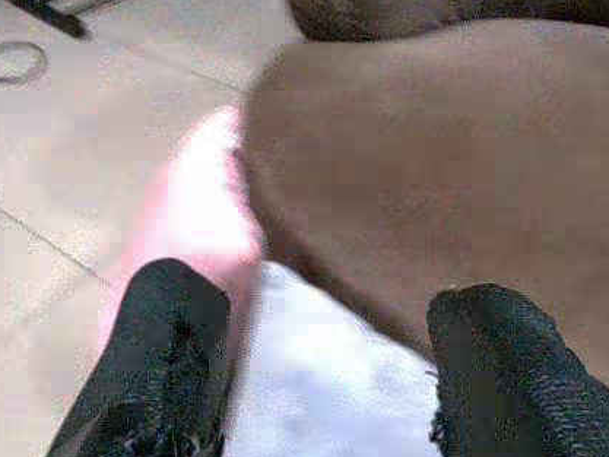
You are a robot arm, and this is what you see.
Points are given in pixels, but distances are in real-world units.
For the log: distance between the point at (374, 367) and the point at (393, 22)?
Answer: 43.5 centimeters
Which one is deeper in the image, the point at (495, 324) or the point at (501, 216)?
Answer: The point at (501, 216)
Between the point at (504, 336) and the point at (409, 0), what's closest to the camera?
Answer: The point at (504, 336)
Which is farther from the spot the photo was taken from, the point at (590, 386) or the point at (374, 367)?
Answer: The point at (374, 367)
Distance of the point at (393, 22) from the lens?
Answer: 69.0 centimeters
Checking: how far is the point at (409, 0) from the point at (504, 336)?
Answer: 67.1 centimeters
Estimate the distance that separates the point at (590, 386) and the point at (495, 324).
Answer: 1.5 centimeters
